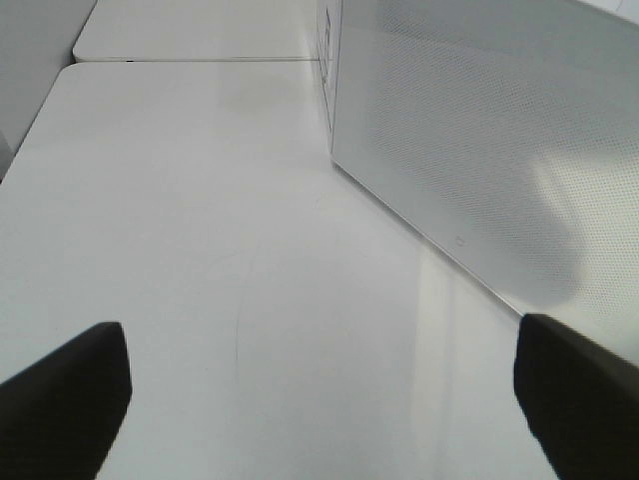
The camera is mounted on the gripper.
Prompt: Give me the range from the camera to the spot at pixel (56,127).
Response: around 57.8 centimetres

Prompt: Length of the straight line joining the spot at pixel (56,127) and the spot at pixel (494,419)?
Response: around 54.5 centimetres

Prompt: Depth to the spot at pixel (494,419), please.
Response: around 36.4 centimetres

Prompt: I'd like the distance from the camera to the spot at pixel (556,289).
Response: around 37.1 centimetres

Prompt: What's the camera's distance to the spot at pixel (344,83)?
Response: around 46.1 centimetres

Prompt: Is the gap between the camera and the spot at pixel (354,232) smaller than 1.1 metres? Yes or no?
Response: yes

